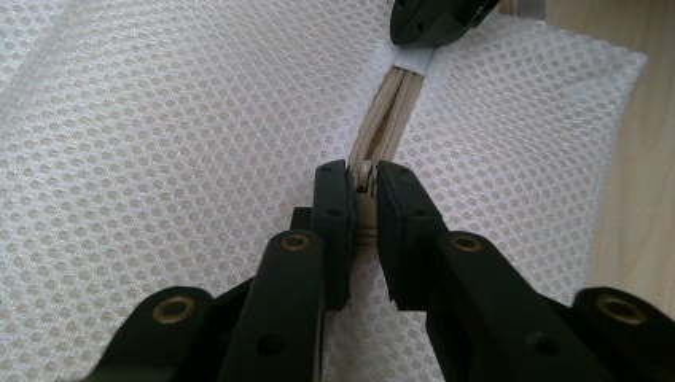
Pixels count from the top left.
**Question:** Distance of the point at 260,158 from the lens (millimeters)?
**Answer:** 112

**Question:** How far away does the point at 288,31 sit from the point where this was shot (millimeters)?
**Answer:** 124

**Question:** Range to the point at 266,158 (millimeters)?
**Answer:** 113

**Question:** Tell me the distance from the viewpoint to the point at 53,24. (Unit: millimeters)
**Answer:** 114

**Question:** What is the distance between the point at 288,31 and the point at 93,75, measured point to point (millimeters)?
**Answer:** 67

